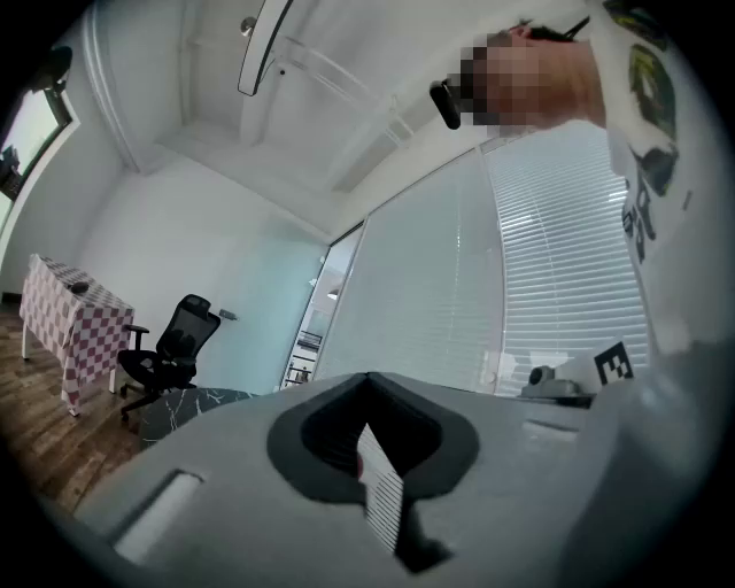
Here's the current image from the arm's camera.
Does pixel (265, 356) appear deeper in the image than pixel (324, 268)?
no
Tell me how far into the scene pixel (288, 159) sits, measured from the camera.
Close to 2.21 m.
What's the depth of pixel (238, 218) in this frame?
The depth is 1.75 m.
Verify: pixel (386, 132) has smaller depth from the camera than pixel (322, 154).
yes
Depth to pixel (391, 320), please.
Around 0.86 m.
Please give distance of pixel (238, 218) from pixel (265, 356).
Best guess: 1.70 m.
